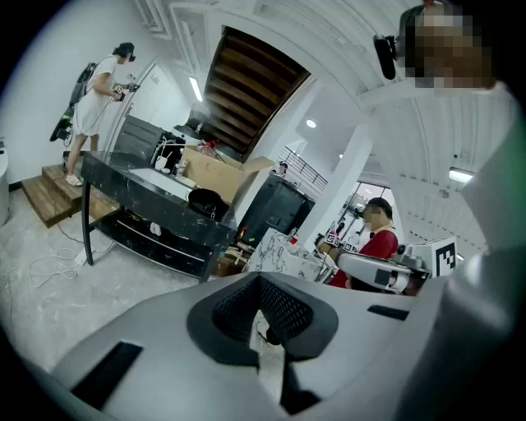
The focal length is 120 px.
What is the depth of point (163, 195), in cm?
49.0
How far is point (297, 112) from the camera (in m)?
1.127
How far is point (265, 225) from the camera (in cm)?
150.0
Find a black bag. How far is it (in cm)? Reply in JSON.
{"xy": [206, 201], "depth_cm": 61.6}
